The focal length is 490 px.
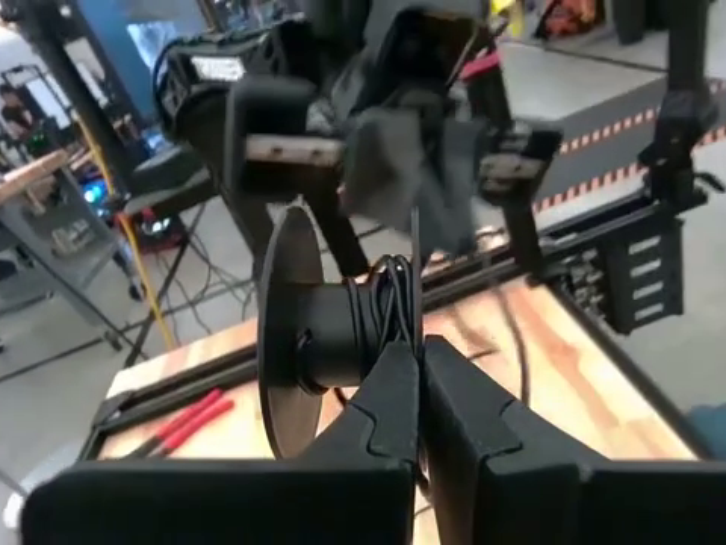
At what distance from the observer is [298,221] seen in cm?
15.0

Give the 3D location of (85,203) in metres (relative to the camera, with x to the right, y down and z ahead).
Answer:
(-1.744, -0.434, 3.108)

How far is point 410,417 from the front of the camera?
0.223 ft

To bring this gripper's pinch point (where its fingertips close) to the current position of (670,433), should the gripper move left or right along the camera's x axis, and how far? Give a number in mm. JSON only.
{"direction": "right", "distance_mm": 289}

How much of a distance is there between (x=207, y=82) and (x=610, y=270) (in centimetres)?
64.6

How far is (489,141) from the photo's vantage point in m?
0.265

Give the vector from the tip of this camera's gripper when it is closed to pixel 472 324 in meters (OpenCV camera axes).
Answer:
(0.147, 0.056, 0.599)

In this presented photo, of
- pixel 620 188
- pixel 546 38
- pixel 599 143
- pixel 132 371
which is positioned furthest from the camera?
pixel 546 38

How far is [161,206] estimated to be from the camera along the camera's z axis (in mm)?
1044

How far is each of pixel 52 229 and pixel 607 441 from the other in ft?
11.141

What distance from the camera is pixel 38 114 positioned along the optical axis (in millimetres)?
4043

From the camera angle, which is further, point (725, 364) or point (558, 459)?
point (725, 364)

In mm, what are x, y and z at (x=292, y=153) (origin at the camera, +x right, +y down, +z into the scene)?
(-33, -57, 236)

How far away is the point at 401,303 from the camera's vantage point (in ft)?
0.409

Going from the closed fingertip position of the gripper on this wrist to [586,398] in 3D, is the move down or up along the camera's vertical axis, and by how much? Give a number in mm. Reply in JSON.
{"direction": "down", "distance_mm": 120}

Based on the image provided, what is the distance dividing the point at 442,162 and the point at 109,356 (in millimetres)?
2996

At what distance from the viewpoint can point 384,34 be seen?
0.233m

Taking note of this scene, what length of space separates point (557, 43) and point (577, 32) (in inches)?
8.21

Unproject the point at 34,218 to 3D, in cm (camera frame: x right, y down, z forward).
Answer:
(-196.0, -32.1, 294.6)

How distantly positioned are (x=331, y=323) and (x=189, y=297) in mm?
2979

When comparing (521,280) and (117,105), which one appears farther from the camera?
(117,105)

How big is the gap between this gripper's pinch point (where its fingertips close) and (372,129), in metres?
0.149

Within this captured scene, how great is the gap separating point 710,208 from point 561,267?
5.396ft

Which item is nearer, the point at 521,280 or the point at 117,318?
the point at 521,280

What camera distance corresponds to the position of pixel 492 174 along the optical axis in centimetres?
27.8

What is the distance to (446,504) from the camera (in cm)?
7.7

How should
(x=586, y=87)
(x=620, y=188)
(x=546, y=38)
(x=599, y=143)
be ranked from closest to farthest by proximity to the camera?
1. (x=620, y=188)
2. (x=599, y=143)
3. (x=586, y=87)
4. (x=546, y=38)
